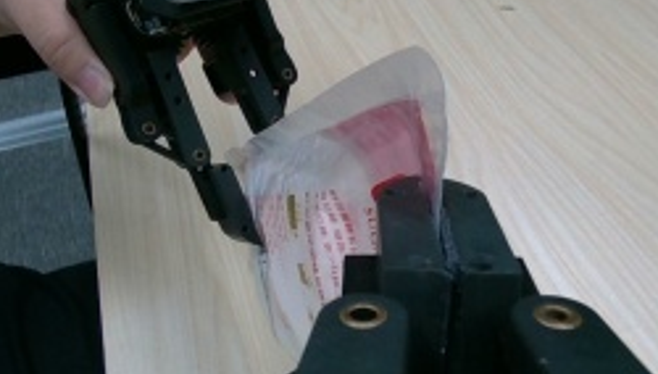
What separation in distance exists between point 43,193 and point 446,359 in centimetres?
130.7

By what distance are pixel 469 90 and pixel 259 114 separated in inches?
9.35

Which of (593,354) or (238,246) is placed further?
(238,246)

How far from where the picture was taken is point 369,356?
6.5 centimetres

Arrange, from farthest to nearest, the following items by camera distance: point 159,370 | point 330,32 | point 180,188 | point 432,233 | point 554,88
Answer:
point 330,32
point 554,88
point 180,188
point 159,370
point 432,233

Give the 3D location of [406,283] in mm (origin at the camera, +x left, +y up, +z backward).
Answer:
(-11, -14, -81)

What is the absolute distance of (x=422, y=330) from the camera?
8.2 cm

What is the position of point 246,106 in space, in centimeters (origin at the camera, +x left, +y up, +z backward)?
(3.8, 3.7, -26.8)

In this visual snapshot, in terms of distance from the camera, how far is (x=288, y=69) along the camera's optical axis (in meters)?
0.265

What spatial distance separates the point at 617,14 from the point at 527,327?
52.9cm

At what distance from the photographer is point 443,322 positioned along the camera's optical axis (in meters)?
0.082

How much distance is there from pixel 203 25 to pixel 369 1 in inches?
13.00

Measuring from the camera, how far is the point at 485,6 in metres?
0.524

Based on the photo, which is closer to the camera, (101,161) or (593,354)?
(593,354)

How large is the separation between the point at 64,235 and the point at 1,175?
0.248m

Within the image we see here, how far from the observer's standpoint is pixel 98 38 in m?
0.225

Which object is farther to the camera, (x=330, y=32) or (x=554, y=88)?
(x=330, y=32)

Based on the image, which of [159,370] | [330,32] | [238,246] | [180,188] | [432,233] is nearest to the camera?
[432,233]

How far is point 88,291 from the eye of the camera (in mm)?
448

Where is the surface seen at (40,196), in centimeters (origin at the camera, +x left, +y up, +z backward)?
(59.7, -2.0, -123.6)

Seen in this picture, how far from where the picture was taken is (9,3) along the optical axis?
0.248 m

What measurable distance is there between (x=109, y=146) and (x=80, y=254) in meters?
0.784

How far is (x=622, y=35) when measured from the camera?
484 mm
